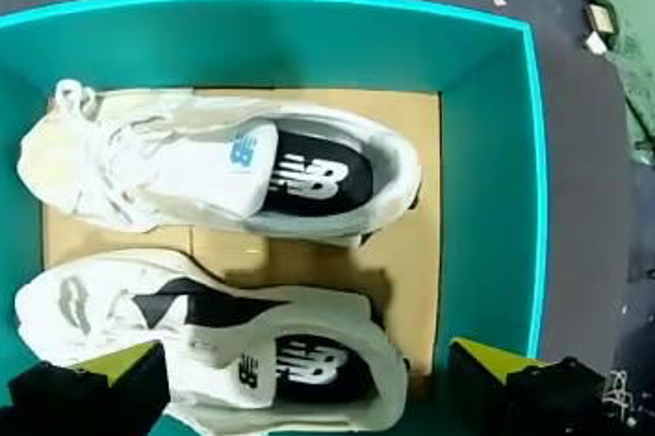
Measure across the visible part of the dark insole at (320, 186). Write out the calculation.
Real span ≈ 4.6 cm
Endpoints: (315, 216), (329, 139)
Span in pixels = √((329 − 315)² + (216 − 139)²) = 78 px
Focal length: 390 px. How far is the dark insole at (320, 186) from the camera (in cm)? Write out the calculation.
Distance = focal length × real span ÷ span in pixels = 390 × 4.6 ÷ 78 = 23.0 cm
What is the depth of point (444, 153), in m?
0.32
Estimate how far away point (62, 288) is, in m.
0.23
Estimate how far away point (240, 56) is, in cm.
25.1
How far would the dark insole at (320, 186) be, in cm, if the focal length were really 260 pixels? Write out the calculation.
Distance = focal length × real span ÷ span in pixels = 260 × 4.6 ÷ 78 = 15.3 cm
